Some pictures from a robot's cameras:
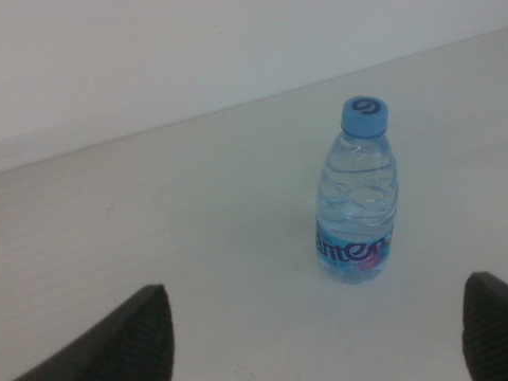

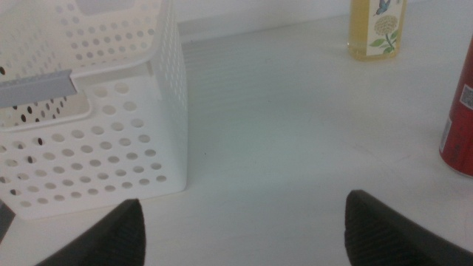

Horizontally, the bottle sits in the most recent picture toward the right.
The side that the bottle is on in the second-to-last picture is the right.
